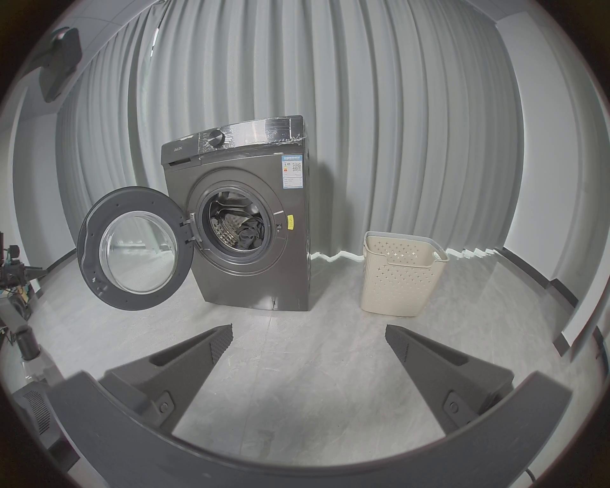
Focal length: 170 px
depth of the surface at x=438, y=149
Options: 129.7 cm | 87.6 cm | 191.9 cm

87.6 cm

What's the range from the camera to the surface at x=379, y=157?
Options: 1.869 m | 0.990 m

0.990 m

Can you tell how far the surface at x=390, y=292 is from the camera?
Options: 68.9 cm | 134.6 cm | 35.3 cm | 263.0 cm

68.9 cm

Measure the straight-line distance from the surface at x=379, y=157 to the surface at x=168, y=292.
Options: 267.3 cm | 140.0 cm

140.0 cm

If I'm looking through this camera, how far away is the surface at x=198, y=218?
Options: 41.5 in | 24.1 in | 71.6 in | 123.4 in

24.1 in

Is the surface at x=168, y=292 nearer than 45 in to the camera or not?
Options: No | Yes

Yes

